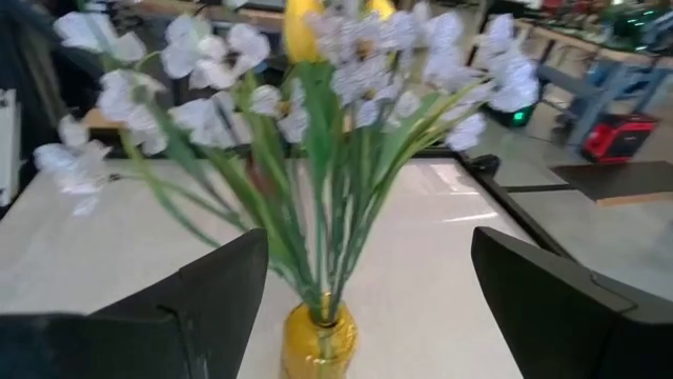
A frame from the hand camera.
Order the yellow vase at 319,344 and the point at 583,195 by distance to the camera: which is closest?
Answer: yellow vase at 319,344
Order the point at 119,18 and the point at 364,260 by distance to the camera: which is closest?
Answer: point at 364,260
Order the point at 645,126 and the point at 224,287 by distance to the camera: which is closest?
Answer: point at 224,287
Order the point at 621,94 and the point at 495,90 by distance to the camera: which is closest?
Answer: point at 495,90
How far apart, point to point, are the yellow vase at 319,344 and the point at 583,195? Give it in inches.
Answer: 115.4
